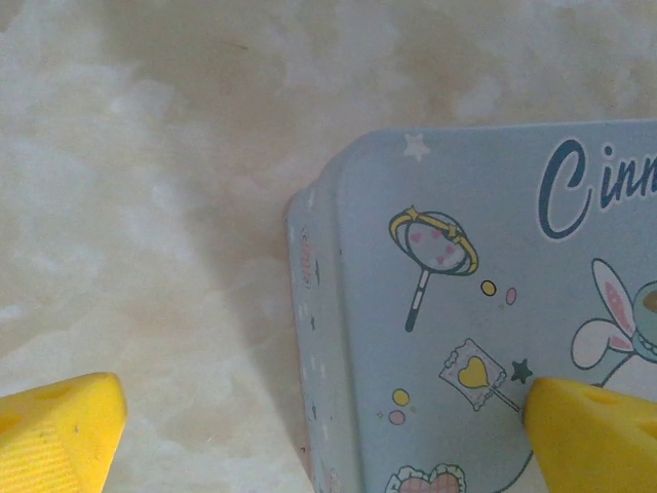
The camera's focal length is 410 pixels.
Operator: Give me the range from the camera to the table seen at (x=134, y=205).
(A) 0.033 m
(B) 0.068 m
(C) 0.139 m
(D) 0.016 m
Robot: C
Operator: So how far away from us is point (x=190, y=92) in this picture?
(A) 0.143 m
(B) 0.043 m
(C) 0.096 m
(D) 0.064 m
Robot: A
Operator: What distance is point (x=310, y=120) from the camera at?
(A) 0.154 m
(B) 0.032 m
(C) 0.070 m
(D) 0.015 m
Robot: A
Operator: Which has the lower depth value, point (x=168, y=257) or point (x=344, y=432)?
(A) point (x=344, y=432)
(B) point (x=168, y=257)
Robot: A
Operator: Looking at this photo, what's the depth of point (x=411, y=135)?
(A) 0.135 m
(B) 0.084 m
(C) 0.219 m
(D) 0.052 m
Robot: B
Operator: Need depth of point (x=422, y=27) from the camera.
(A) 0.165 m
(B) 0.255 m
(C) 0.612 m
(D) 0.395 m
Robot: A
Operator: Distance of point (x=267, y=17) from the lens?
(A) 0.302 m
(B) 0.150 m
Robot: B
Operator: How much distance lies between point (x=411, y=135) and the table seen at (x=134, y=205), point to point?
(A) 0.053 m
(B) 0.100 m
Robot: B
